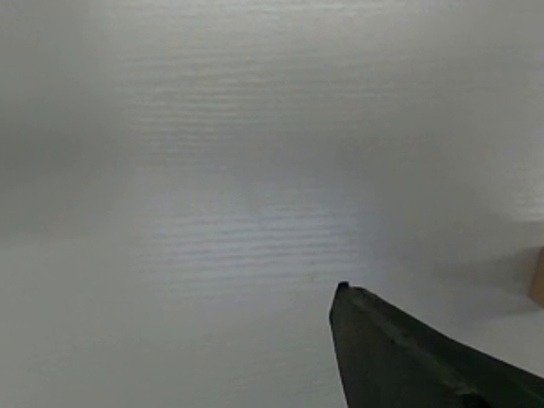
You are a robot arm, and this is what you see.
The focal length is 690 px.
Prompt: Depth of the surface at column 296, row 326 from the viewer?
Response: About 32.5 cm.

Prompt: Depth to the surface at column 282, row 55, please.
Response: About 27.1 cm.

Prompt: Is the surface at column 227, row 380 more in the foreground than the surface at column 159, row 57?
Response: No.

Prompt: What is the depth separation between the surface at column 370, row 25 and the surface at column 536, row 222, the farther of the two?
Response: About 7.1 cm.

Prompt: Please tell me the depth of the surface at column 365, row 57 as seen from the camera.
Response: About 28.4 cm.

